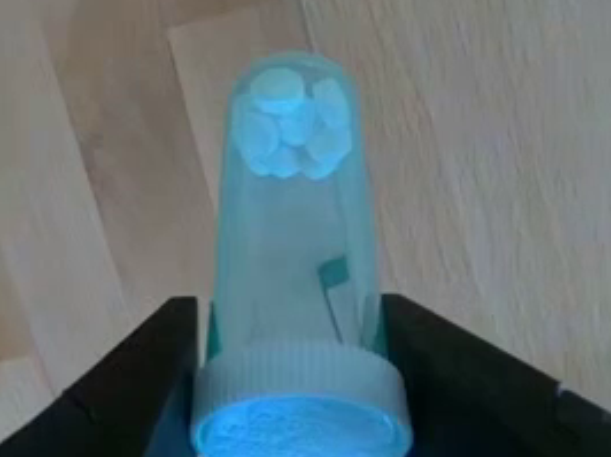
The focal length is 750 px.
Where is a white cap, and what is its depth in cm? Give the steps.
Pixel: (297, 400)
Endpoints: (194, 414), (405, 414)
Apparent span = 405 − 194 = 211 px
Physical span ≈ 2.4 cm
Depth = focal length × physical span / apparent span = 750 × 2.4 / 211 = 8.5 cm
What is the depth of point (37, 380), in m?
0.34
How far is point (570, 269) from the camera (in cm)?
17.2
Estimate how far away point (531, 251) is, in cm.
17.1
